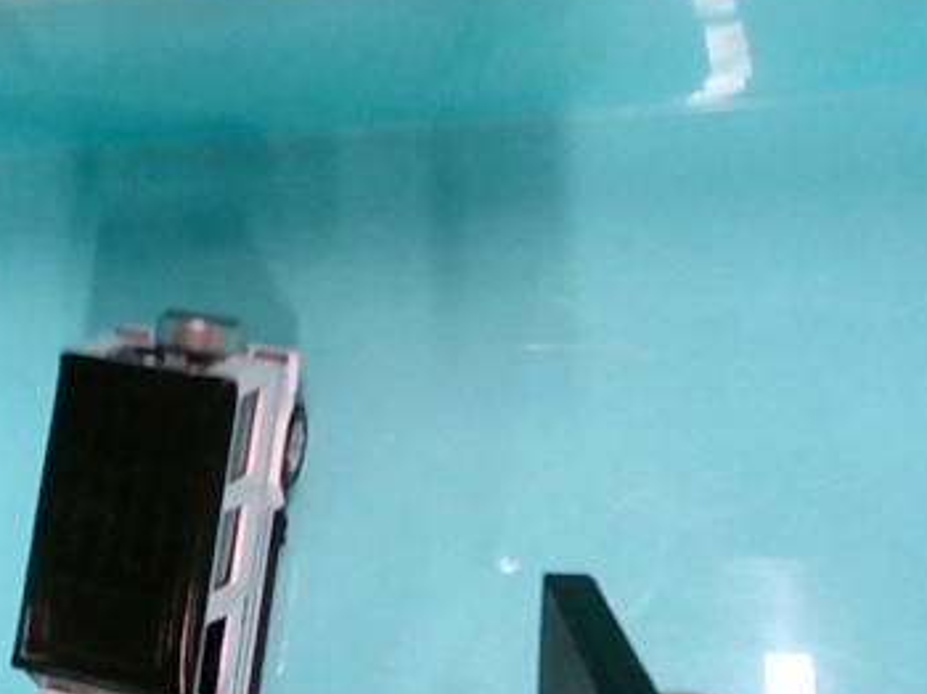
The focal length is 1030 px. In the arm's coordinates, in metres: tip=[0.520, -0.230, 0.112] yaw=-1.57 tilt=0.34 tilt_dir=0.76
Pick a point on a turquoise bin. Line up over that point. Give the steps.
Turquoise bin: at (700, 242)
Going straight down, the gripper lands at: (363, 504)
Error right in the picture ≈ 0.085 m
Error up in the picture ≈ 0.064 m
Picture right, in the arm's axes = (cos(yaw), sin(yaw)) = (cos(-1.57), sin(-1.57)) = (0.001, -1.000)
Picture up, in the arm's axes = (-sin(yaw), cos(yaw)) = (1.000, 0.001)
Move = error right × picture right + error up × picture up = 0.085 × (0.001, -1.000) + 0.064 × (1.000, 0.001) = (0.064, -0.085) m
Goal = tip + move = (0.520, -0.230) + (0.064, -0.085) = (0.584, -0.315) m
Distance to move = √(0.064² + (-0.085)²) = 0.106 m
Lined up before moving (within 0.02 m)? 0.106 ≥ 0.02, so no
